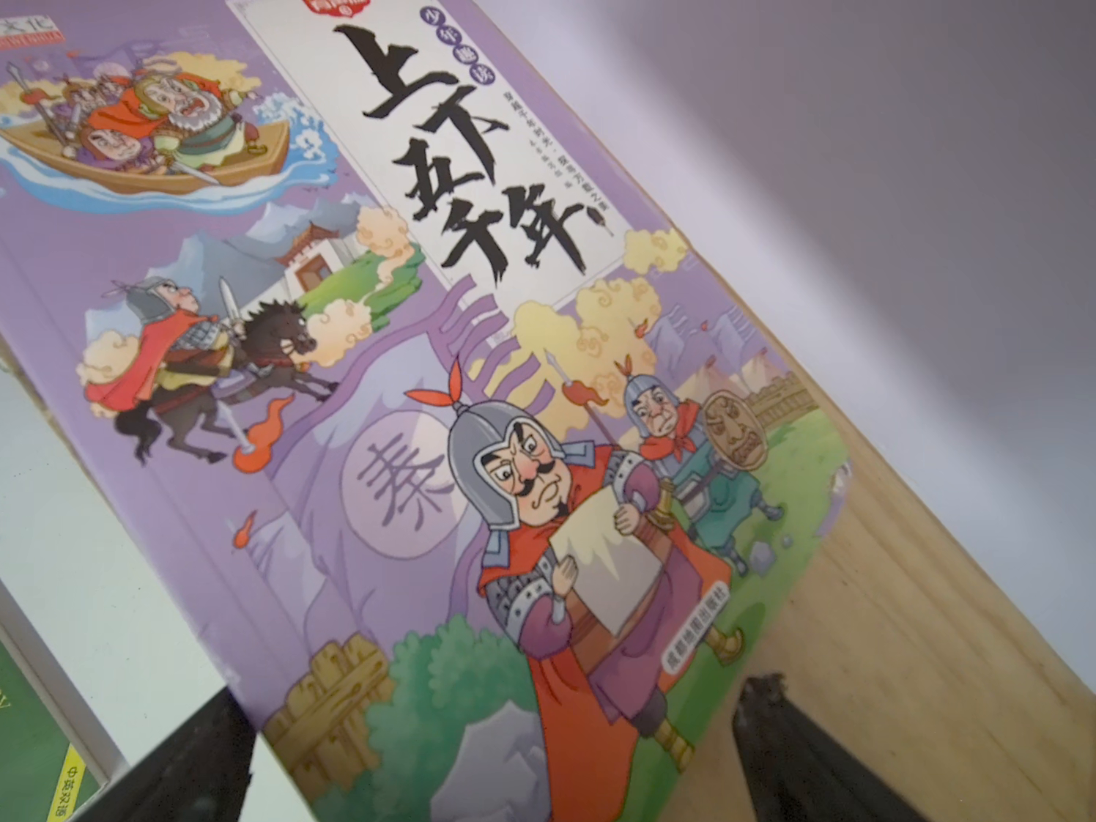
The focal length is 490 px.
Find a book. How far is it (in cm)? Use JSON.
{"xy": [363, 324], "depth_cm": 12.3}
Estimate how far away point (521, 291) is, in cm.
14.2
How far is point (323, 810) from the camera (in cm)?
8.5
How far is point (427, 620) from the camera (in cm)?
10.3
